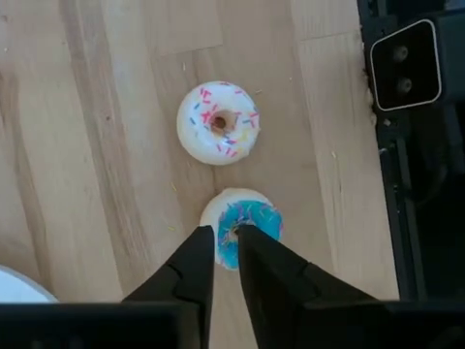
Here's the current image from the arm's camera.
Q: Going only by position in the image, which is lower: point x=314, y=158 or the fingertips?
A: the fingertips
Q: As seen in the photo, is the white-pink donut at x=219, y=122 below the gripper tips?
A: no
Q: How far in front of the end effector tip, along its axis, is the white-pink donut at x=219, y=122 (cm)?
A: 8.5 cm
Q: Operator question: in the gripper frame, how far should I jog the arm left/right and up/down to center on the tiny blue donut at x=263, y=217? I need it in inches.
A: right 1.2 in, down 1.2 in
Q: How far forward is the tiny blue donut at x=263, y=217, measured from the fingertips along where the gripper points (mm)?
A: 70 mm
